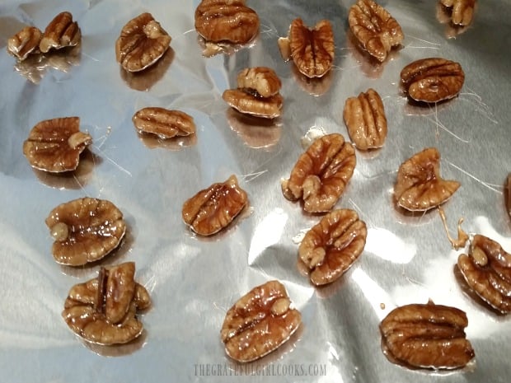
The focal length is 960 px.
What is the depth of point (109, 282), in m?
0.308
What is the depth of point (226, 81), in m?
0.368
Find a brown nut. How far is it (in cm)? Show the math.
Location: (427, 336)
Edge pixels: (380, 329), (471, 344)
Apparent size = sqrt((471 - 380)^2 + (344 - 329)^2) = 92 px
Real size: about 2.9 cm
Distance = focal length * real size / apparent size = 960 * 2.9 / 92 = 30.3 cm
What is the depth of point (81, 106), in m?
0.364
